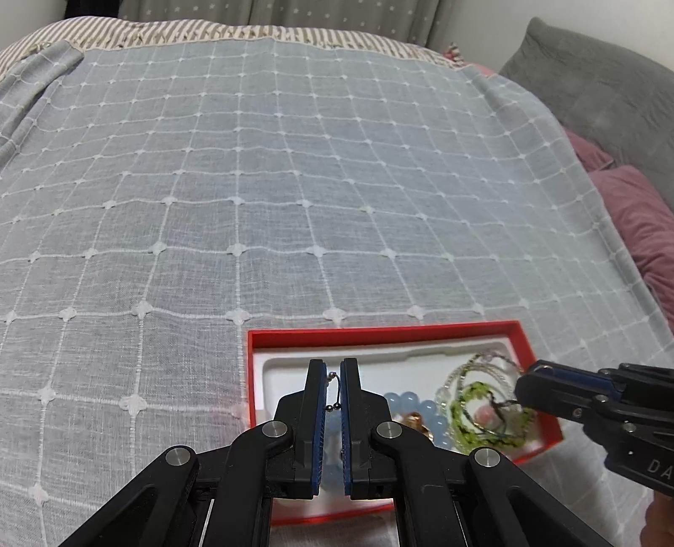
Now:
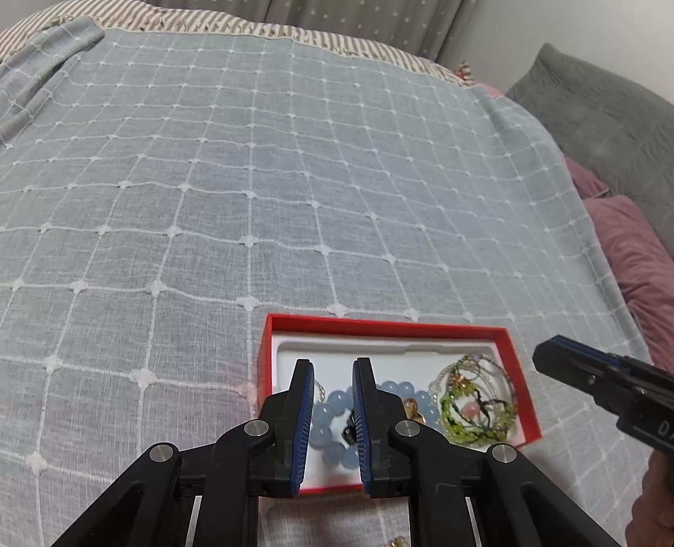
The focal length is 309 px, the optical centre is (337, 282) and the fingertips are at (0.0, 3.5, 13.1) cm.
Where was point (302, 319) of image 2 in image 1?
[287, 333]
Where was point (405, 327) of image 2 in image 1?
[405, 332]
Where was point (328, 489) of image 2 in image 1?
[334, 515]
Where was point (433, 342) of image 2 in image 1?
[439, 343]
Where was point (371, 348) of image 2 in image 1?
[369, 357]
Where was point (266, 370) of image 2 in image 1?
[251, 393]
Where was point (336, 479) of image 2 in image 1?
[339, 505]
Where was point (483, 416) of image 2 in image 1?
[499, 421]
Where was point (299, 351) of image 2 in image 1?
[289, 368]
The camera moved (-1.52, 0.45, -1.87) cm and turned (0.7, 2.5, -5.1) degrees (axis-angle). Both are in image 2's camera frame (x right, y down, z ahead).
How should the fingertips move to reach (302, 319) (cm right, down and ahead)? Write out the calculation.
Same point in image 1: (287, 333)
Lens distortion: small
Corrected for the turn = (287, 333) rotated by (-0.7, -2.5, 5.1) degrees = (268, 332)
Parallax in x = 268 − 302 = -34 px
Pixels from centre = 268 − 337 = -69 px
Depth = (focal length × move right − pixels from centre × move ahead) ÷ parallax = (309 × (-1.52) − (-69) × (-1.87)) ÷ (-34) = (-469.68 − 129.03) ÷ (-34) = -598.71 ÷ (-34) = 17.6 cm
Right of the camera = (x − centre x) × depth ÷ focal length = (302 − 337) × 17.6 ÷ 309 = -2.0 cm
Down from the camera = (y − centre y) × depth ÷ focal length = (319 − 282) × 17.6 ÷ 309 = 2.1 cm
Offset = (right, down, depth) − fingertips = (-2.0, 2.1, 17.6) − (0.0, 3.5, 13.1) = (-2.0, -1.4, 4.5) cm
Between the fingers? no
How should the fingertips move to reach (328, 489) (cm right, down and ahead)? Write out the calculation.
Same point in image 1: (334, 515)
Lens distortion: too large to triangulate
Depth by eye ≈ 11.8 cm
Right of the camera ≈ -0.4 cm
Down from the camera ≈ 9.5 cm
Offset = (right, down, depth) − fingertips = (-0.4, 9.5, 11.8) − (0.0, 3.5, 13.1) = (-0.4, 6.0, -1.3) cm
Between the fingers? no
